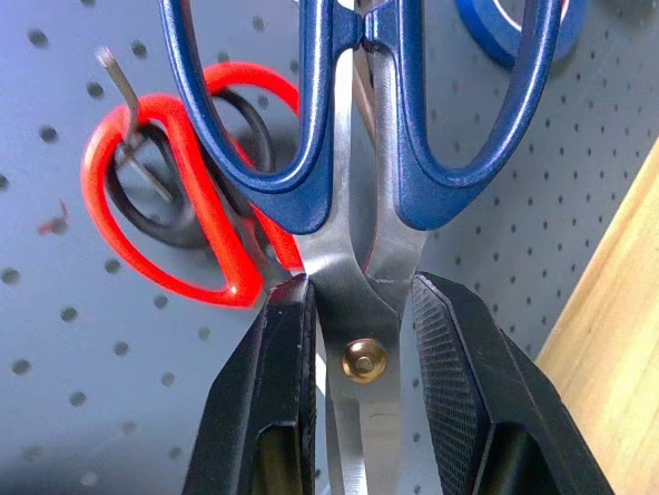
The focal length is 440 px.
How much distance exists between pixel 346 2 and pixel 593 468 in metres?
0.088

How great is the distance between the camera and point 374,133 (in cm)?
8.8

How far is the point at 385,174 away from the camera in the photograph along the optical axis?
89mm

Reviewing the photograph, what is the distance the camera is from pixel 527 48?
0.283 ft

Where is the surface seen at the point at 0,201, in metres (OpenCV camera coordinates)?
(-0.127, -0.018, 0.164)

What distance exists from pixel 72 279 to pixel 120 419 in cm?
6.7

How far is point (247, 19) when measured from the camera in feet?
0.673

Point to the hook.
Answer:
[120, 79]

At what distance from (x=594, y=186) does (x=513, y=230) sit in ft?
0.336

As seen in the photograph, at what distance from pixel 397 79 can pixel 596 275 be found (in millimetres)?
310

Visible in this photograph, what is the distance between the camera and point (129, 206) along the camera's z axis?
16.6cm

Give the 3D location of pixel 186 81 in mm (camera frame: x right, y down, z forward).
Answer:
(-27, -31, 82)

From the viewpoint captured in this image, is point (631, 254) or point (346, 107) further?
point (631, 254)

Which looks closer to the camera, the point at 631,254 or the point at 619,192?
the point at 631,254

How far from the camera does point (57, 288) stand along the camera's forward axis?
0.574ft

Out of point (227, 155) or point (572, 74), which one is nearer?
point (227, 155)

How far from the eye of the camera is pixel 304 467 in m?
0.065

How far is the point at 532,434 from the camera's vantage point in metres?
0.059
